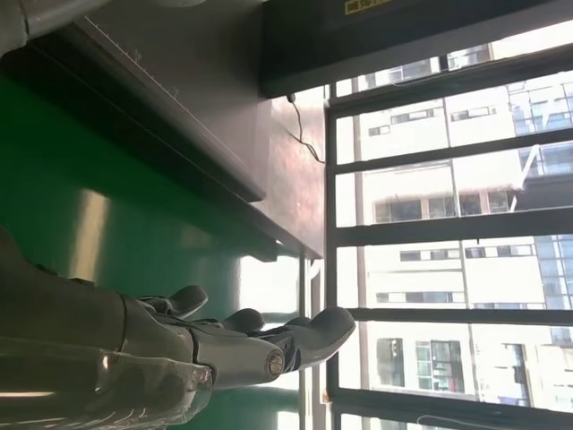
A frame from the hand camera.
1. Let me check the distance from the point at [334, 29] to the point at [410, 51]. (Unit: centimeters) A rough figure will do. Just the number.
10
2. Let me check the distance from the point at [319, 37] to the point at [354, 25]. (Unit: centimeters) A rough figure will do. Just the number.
4
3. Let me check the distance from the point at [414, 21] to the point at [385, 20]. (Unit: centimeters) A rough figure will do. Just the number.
3
